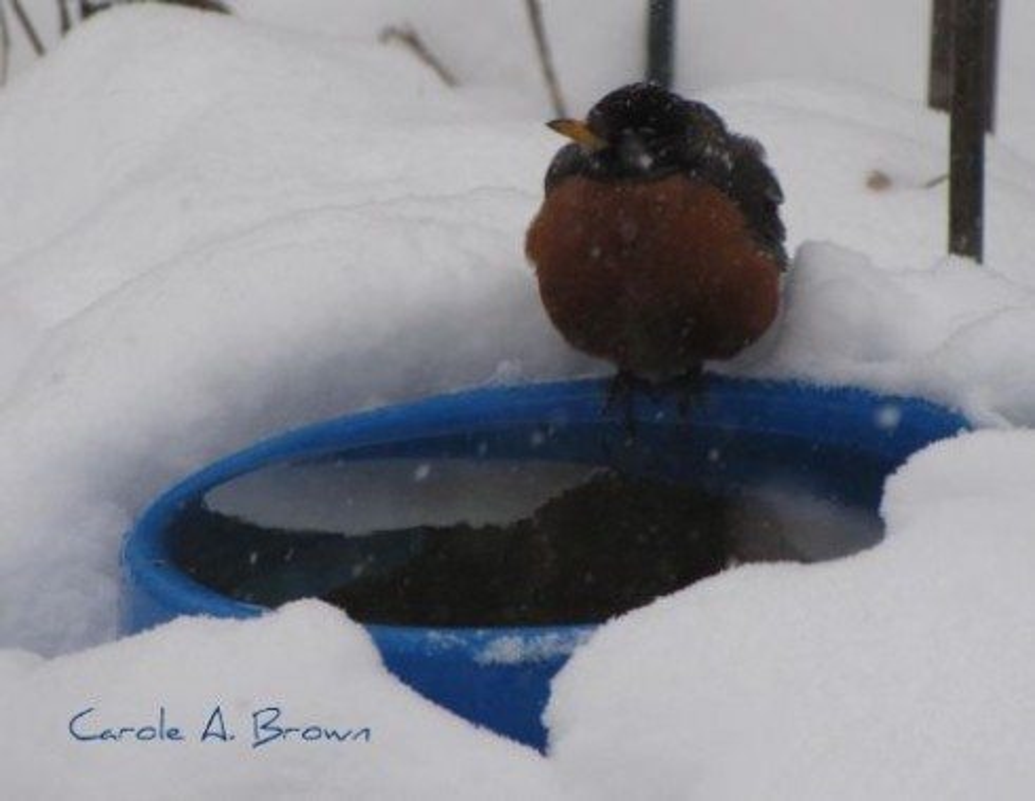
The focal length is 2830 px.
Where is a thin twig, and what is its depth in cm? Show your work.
Location: (419, 49)
Edge pixels: (389, 26), (455, 81)
Span in pixels = √((455 - 389)² + (81 - 26)²) = 86 px
Real span ≈ 4.6 cm
Distance from the camera = focal length · real span / span in pixels = 2830 · 4.6 / 86 = 151.4 cm
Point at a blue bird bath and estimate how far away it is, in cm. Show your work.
Location: (535, 434)
Edge pixels: (123, 592), (953, 415)
Span in pixels = √((953 - 123)² + (592 - 415)²) = 849 px
Real span ≈ 28.0 cm
Distance from the camera = focal length · real span / span in pixels = 2830 · 28.0 / 849 = 93.3 cm
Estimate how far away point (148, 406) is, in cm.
94.3
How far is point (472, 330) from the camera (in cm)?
98.9
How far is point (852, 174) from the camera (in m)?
1.252
